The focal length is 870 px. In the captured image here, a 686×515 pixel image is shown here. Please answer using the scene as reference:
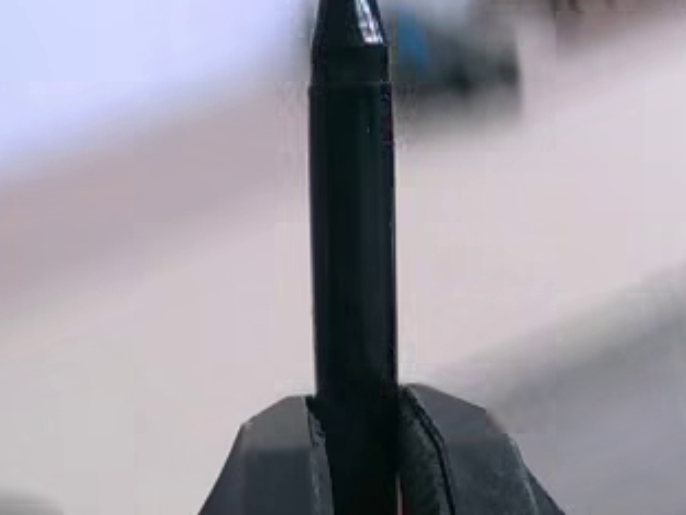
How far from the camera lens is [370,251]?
0.315 ft

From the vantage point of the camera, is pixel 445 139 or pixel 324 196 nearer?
pixel 324 196

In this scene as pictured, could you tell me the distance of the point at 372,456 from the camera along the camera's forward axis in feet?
0.311

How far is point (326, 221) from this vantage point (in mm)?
97

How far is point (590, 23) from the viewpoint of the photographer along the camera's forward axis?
689 mm

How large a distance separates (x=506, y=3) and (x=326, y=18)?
2.256 feet

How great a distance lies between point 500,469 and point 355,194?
0.034m

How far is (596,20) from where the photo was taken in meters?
0.689

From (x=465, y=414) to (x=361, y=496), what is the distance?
1.5 centimetres

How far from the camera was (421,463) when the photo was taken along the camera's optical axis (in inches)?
3.27

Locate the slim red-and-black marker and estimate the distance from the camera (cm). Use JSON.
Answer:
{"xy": [357, 271], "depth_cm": 9.6}

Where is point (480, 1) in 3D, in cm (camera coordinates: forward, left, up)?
(75.4, -11.3, 21.3)

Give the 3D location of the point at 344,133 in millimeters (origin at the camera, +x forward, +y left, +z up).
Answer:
(95, 0, 13)

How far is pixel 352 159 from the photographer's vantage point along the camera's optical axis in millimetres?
95

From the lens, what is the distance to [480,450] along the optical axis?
0.269 ft

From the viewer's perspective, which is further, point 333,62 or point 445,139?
point 445,139

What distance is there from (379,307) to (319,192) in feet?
0.047
